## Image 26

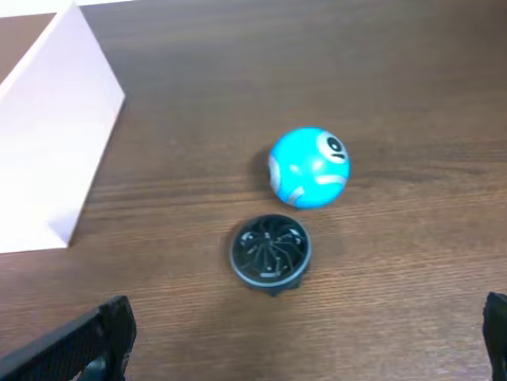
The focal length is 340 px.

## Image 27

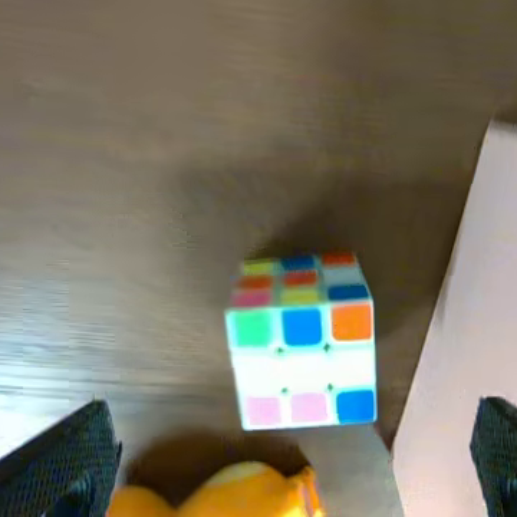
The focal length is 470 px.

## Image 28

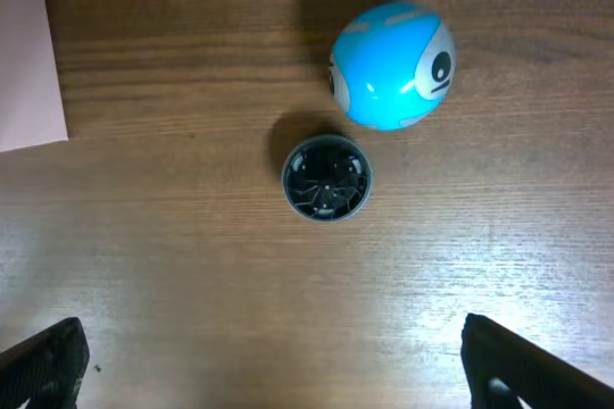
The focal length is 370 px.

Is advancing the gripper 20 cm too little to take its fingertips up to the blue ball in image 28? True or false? False.
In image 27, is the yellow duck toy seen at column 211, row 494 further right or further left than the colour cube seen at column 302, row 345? Left.
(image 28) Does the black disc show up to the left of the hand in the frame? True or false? False.
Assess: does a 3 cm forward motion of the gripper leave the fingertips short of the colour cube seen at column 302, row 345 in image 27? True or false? True.
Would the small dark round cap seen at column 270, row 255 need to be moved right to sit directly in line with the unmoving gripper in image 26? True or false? True.
